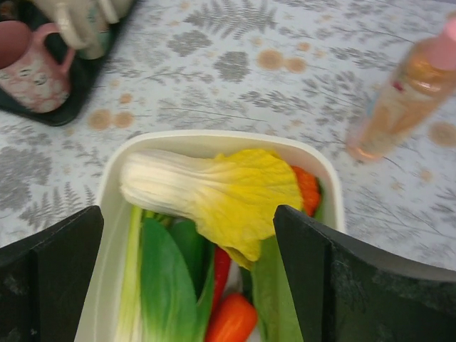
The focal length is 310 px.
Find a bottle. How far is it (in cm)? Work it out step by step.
Location: (427, 78)
Edges: (396, 68), (440, 105)
Apparent span = sqrt((440 - 396)^2 + (105 - 68)^2) = 57 px
Actual span ≈ 5.1 cm
Depth = focal length * actual span / apparent span = 310 * 5.1 / 57 = 27.7 cm
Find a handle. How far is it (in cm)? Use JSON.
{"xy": [49, 28], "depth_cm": 42.1}
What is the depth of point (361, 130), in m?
0.362
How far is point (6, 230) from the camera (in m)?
0.453
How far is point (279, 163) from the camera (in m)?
0.337
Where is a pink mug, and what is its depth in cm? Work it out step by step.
Location: (16, 60)
Edges: (3, 90), (56, 27)
Apparent span = sqrt((56 - 3)^2 + (90 - 27)^2) = 82 px
Actual span ≈ 11.9 cm
Depth = focal length * actual span / apparent span = 310 * 11.9 / 82 = 45.0 cm
